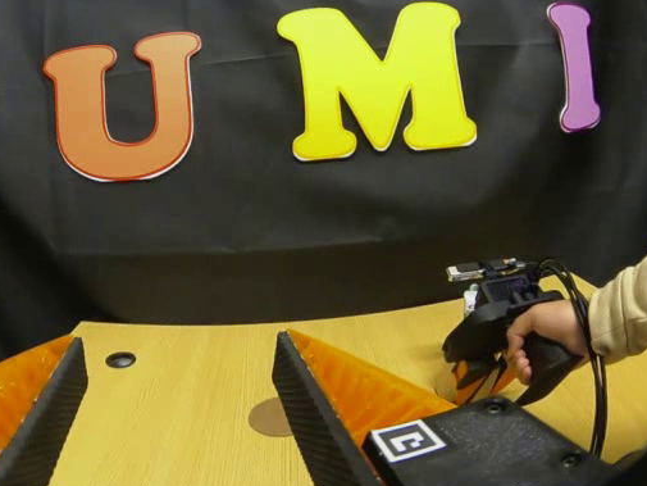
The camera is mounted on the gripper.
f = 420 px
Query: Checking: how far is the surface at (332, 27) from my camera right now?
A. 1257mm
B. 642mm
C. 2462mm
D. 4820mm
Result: B.
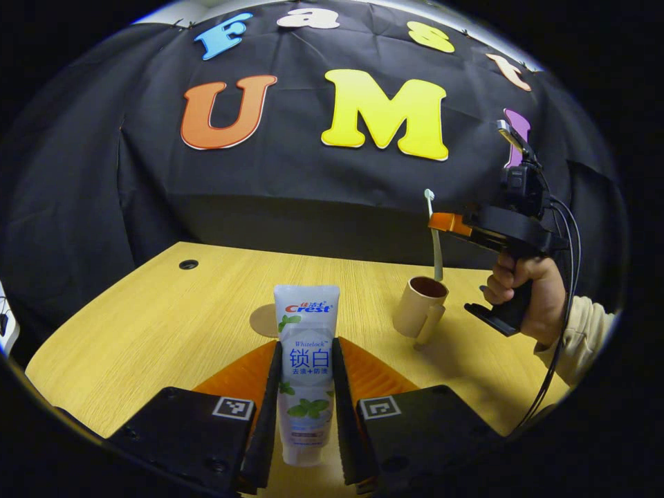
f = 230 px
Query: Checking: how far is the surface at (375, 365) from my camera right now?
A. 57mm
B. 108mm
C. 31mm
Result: B.
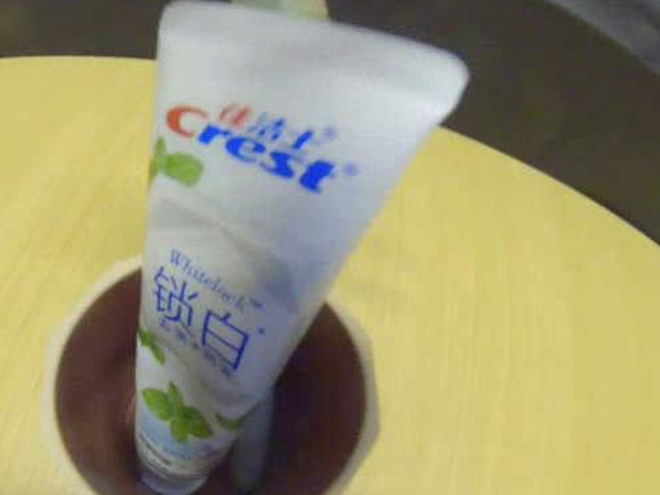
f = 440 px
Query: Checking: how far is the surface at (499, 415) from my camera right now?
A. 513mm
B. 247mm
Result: B.
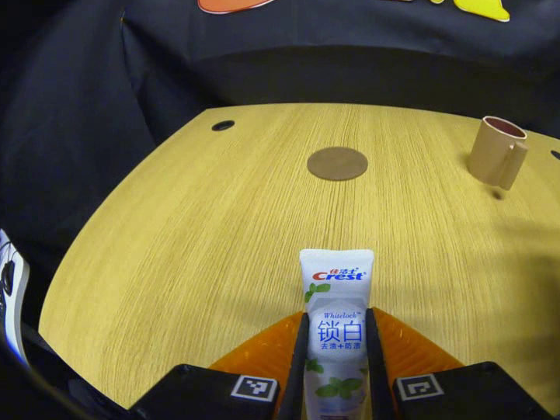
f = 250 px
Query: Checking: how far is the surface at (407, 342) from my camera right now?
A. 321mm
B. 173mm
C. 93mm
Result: C.
